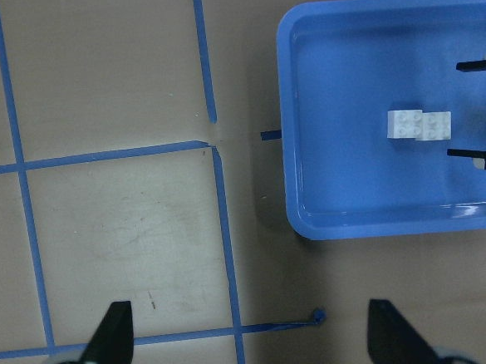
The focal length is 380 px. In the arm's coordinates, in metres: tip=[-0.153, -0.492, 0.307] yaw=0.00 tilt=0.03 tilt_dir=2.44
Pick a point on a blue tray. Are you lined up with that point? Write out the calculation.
Blue tray: at (357, 60)
Spot straight below the gripper: (237, 190)
Error right in the picture ≈ 0.143 m
Error up in the picture ≈ 0.155 m
Picture right, in the arm's axes = (cos(yaw), sin(yaw)) = (cos(0.00), sin(0.00)) = (1.000, 0.000)
Picture up, in the arm's axes = (-sin(yaw), cos(yaw)) = (0.000, 1.000)
Move = error right × picture right + error up × picture up = 0.143 × (1.000, 0.000) + 0.155 × (0.000, 1.000) = (0.143, 0.155) m
Goal = tip + move = (-0.153, -0.492) + (0.143, 0.155) = (-0.010, -0.337) m
Length of the move = √(0.143² + 0.155²) = 0.211 m
Lined up (within 0.02 m)? 0.211 ≥ 0.02, so no
